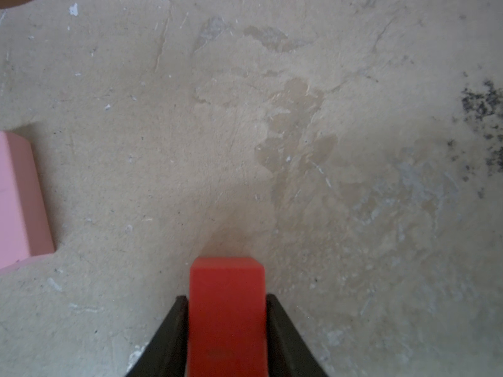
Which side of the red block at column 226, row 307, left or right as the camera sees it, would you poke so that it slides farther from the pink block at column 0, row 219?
left

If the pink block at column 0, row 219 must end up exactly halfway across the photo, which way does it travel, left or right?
right

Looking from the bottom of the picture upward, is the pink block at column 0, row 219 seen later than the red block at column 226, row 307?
yes

